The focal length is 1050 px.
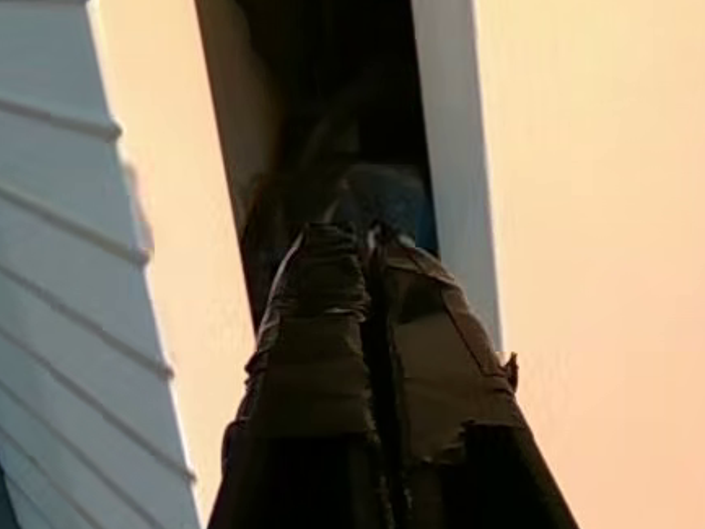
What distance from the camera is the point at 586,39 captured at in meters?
0.216

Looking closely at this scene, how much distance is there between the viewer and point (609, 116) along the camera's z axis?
225 millimetres

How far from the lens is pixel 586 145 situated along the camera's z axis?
0.223 m

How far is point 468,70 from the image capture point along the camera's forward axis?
0.661 ft

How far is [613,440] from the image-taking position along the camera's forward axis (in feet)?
0.827

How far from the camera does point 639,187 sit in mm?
237

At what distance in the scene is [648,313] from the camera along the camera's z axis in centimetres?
24.9
